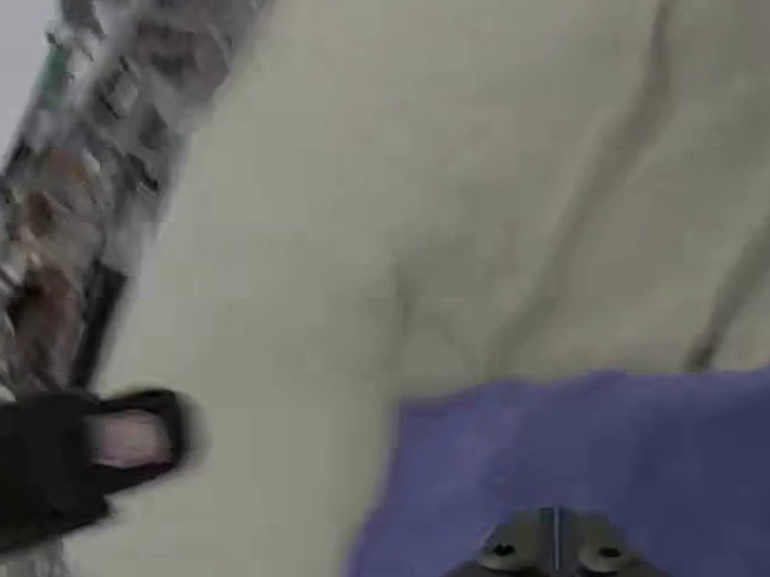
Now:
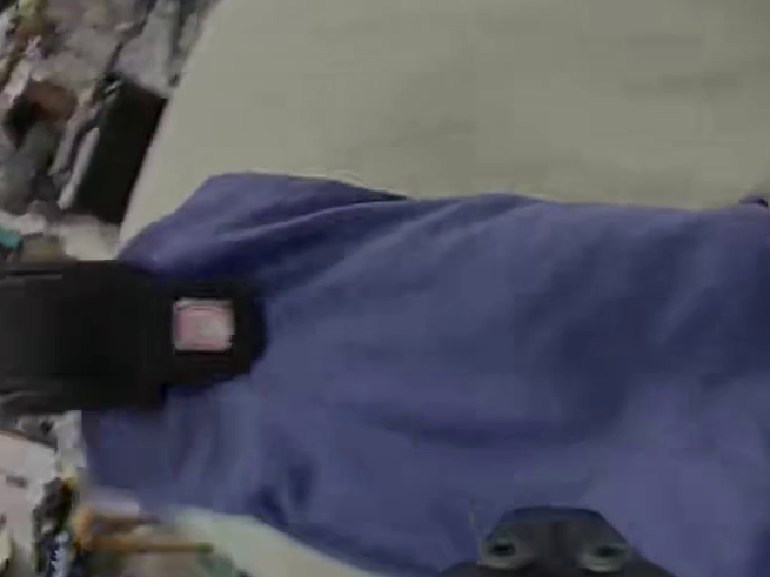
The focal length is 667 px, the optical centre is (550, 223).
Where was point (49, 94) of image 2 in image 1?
[48, 278]
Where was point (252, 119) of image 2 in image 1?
[172, 322]
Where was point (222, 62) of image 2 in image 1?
[159, 273]
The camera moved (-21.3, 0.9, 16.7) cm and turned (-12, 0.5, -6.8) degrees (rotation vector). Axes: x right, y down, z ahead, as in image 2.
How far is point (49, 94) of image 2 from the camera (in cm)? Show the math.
Match in image 1: (48, 278)
Lens distortion: too large to triangulate
Estimated depth ≈ 312.6 cm
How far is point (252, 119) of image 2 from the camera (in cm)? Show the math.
Match in image 1: (172, 322)
Lens distortion: too large to triangulate
Estimated depth ≈ 62.7 cm
